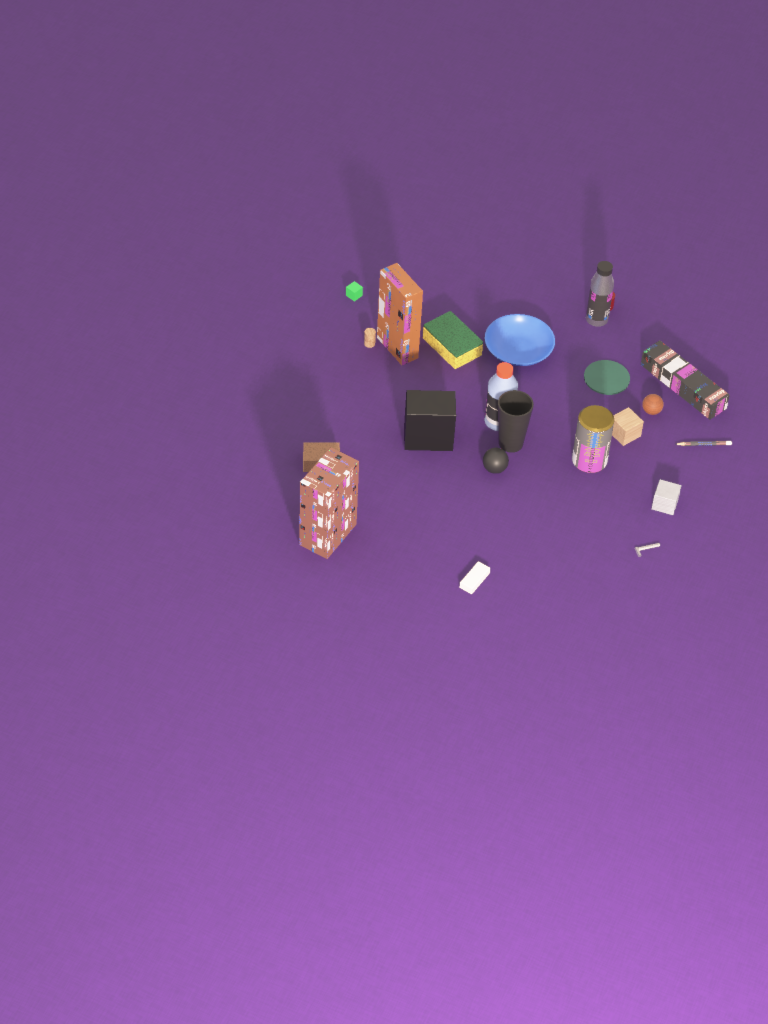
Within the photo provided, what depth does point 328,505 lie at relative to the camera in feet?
12.634

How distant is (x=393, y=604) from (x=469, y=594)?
0.137m

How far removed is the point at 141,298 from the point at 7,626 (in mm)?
832

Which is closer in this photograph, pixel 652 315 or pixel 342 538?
pixel 342 538

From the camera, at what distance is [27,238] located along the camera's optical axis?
175.92 inches

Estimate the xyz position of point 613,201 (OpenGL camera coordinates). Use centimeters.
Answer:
(47.7, 64.5, -460.4)

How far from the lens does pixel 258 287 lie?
4403 millimetres

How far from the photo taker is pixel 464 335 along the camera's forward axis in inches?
168.71

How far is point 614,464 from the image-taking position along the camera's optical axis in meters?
4.136

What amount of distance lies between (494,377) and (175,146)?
0.998 meters

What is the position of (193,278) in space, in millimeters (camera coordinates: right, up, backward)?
(-379, 465, -4412)

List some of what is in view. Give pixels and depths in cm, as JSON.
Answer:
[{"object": "ball", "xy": [652, 404], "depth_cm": 419.1}, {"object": "bowl", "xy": [519, 339], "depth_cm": 433.1}]

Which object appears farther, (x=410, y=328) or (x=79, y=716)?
(x=410, y=328)

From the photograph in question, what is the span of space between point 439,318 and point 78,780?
121.9cm

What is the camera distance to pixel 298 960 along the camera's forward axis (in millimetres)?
3452

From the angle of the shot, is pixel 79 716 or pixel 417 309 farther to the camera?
pixel 417 309

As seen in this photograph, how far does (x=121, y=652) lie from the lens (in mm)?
3818

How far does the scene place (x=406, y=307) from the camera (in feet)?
13.647
